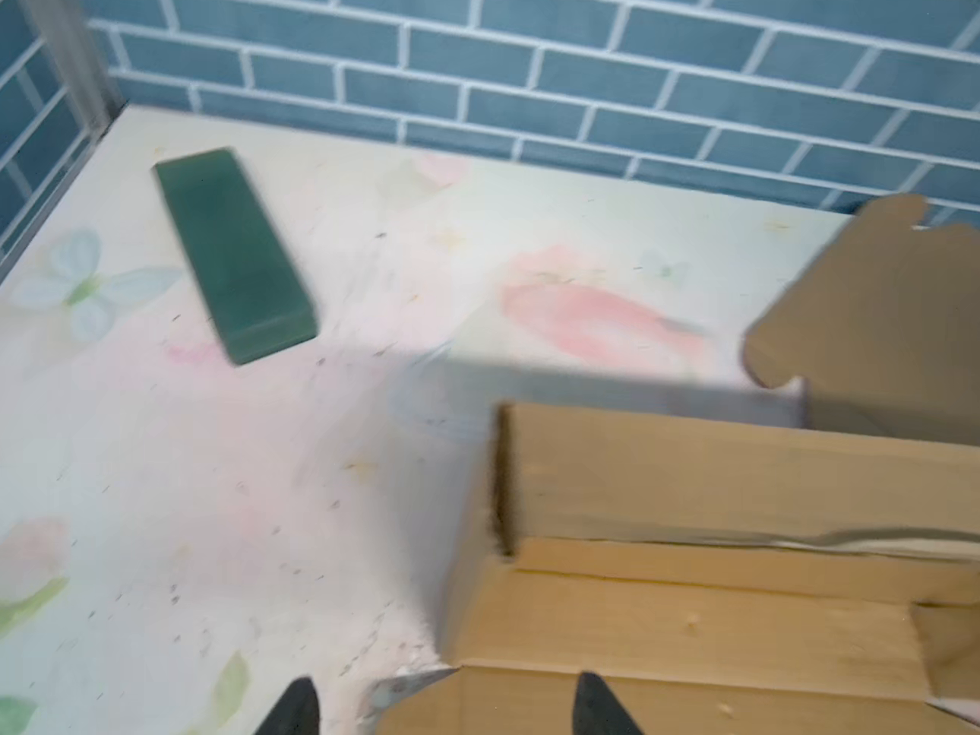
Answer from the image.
Which way, right or left, should you tell someone standing behind the camera and facing the same way to turn so the green block near (x=255, y=297) is straight ahead?
Options: left | right
left
Which way should the camera turn, left or right, for the cardboard near (x=934, y=335) to still be visible after whatever is at the centre of the current view has left the frame?
Options: left | right
right
